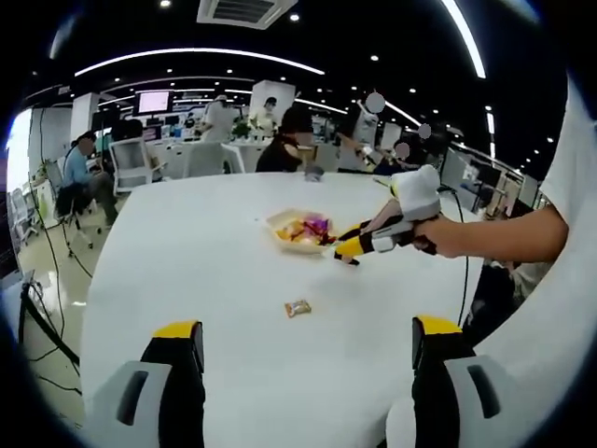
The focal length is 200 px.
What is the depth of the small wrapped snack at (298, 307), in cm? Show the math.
Actual size ~ 4.2 cm
Edges: (285, 311), (309, 304)
Size in the image = sqrt((309 - 285)**2 + (311 - 304)**2) = 25 px
Depth = focal length * actual size / size in the image = 200 * 4.2 / 25 = 33.6 cm
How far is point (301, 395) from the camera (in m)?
0.19
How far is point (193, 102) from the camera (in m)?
4.48
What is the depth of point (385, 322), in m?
0.31
